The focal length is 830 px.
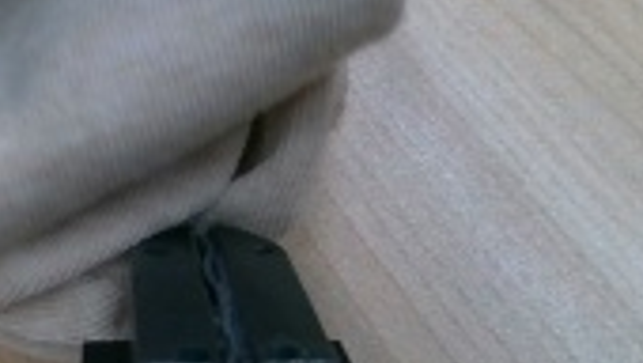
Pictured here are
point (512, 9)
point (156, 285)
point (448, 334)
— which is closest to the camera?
point (156, 285)

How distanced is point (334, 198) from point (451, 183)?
0.016 metres

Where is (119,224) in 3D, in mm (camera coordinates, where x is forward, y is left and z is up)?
(82, 21, -4)

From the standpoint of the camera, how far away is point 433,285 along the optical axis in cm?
11.7

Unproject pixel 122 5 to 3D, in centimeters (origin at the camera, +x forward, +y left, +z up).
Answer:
(8.2, 2.0, 1.8)

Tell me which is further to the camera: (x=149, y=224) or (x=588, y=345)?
(x=588, y=345)

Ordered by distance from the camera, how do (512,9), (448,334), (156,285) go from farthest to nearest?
(512,9)
(448,334)
(156,285)

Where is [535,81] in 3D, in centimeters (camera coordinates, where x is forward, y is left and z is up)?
(13.1, -3.0, 1.4)

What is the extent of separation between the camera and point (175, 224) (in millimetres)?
87

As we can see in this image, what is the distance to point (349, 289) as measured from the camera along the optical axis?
11.6 centimetres

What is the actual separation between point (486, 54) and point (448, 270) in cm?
3.5

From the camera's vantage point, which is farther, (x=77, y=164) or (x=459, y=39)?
(x=459, y=39)

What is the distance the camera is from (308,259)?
0.117 m

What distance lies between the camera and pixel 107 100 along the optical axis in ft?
0.263

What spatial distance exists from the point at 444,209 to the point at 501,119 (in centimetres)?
1.7

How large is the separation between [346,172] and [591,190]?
33 millimetres

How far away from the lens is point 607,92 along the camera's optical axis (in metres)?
0.131

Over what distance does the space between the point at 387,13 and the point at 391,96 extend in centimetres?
4.3

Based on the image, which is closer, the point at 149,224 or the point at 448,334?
the point at 149,224

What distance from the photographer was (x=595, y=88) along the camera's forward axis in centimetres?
13.1

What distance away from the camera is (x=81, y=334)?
0.086 m

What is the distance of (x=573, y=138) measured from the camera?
5.02 inches
